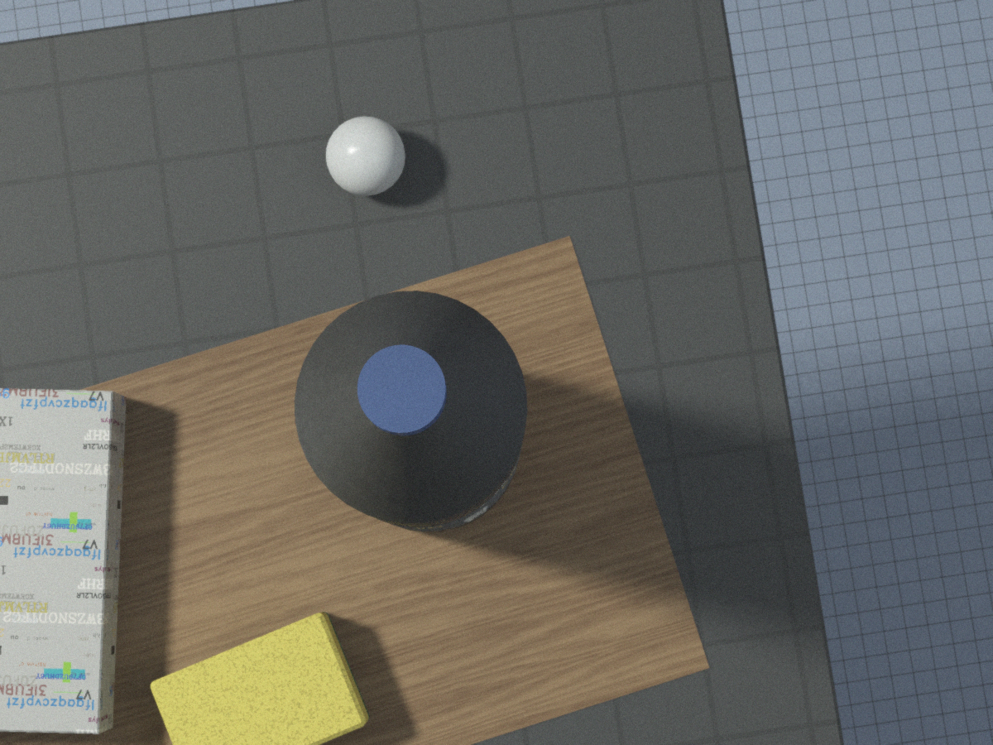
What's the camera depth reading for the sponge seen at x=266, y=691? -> Around 96.9 centimetres
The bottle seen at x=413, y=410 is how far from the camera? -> Around 70.2 centimetres
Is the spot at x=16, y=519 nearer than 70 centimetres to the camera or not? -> No
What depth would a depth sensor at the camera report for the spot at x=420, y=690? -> Around 100.1 centimetres
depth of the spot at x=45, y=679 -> Around 96.5 centimetres
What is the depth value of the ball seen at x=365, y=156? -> Around 98.7 centimetres
